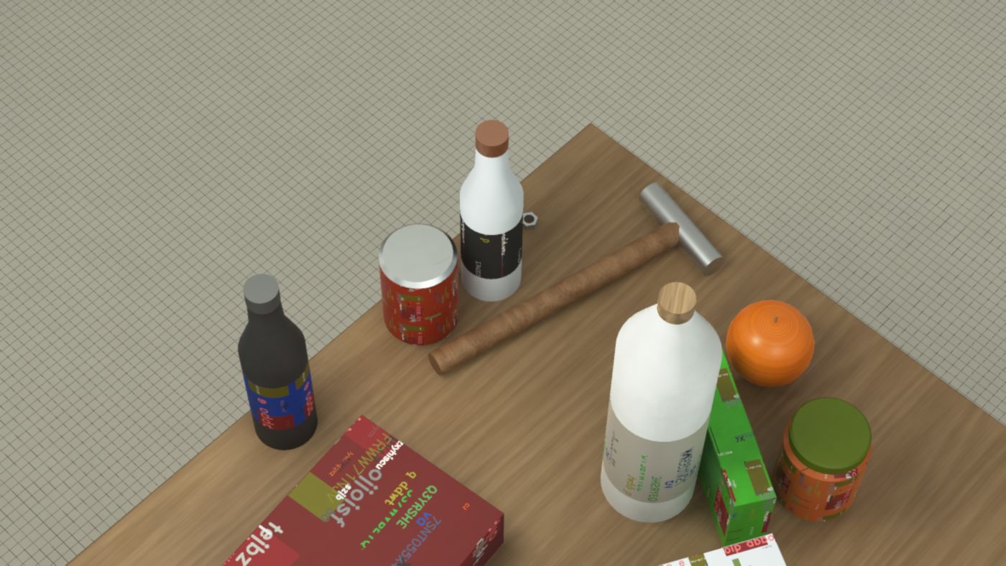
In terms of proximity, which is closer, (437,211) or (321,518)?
(321,518)

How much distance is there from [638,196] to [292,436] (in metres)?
0.449

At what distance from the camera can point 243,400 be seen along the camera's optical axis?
2.604 meters

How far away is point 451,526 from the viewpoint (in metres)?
1.588

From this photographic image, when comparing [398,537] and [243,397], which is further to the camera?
[243,397]

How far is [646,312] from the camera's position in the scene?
4.811ft

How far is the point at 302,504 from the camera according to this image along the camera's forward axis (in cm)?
159.8

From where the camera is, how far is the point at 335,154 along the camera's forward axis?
2.854 meters

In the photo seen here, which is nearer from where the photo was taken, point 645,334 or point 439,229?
point 645,334

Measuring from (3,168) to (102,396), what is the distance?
1.507 feet

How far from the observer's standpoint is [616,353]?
1.485 meters

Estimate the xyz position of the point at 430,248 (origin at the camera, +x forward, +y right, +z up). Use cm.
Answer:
(169.2, -6.8, 3.2)

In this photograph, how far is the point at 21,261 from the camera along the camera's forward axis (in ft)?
8.975

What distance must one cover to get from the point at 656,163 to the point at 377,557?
1.393 metres

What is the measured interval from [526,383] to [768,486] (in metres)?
0.274

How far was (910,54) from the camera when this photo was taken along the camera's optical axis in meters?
2.979

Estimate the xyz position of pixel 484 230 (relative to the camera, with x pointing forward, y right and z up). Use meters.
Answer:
(1.691, -0.017, 0.049)
